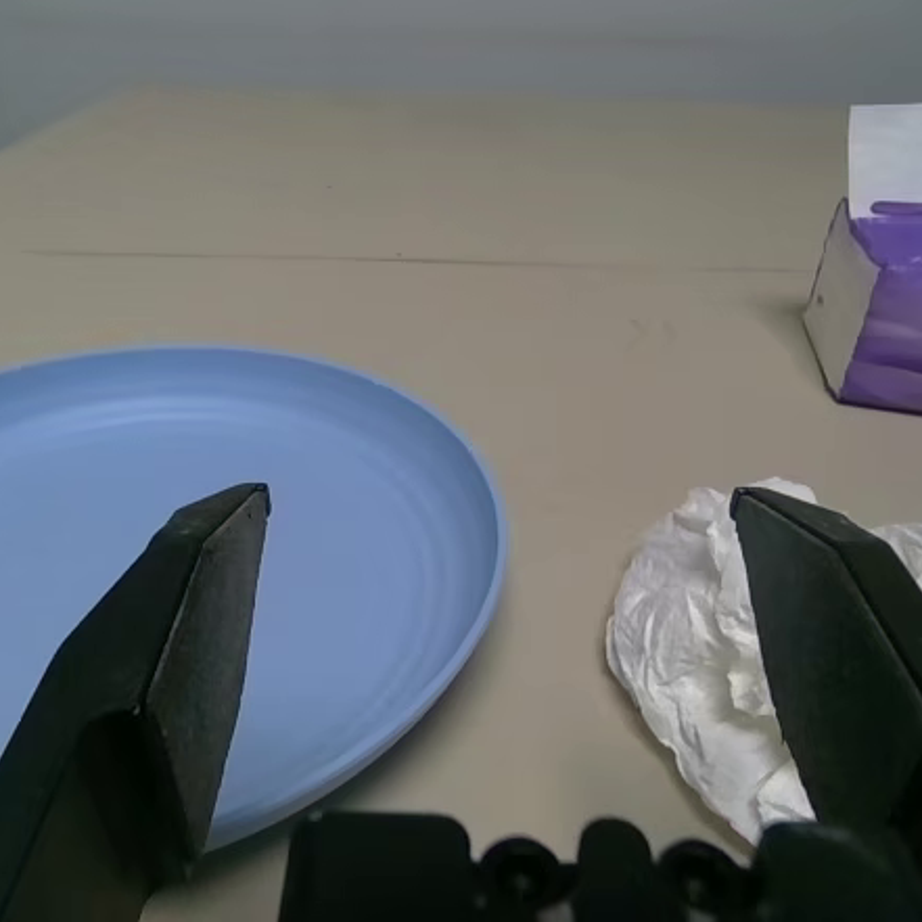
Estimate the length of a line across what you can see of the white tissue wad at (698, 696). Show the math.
Physical size ~ 7.1 cm
Edges: (654, 526), (734, 829)
Size in pixels = sqrt((734 - 654)**2 + (829 - 526)**2) = 313 px
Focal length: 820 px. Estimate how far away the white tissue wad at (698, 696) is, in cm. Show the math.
Distance = focal length * physical size / size in pixels = 820 * 7.1 / 313 = 18.6 cm
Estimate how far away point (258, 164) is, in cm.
63.7
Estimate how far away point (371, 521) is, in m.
0.231
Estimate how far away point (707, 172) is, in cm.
65.6
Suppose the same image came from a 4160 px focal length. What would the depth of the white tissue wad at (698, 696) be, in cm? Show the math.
Distance = focal length * physical size / size in pixels = 4160 * 7.1 / 313 = 94.4 cm
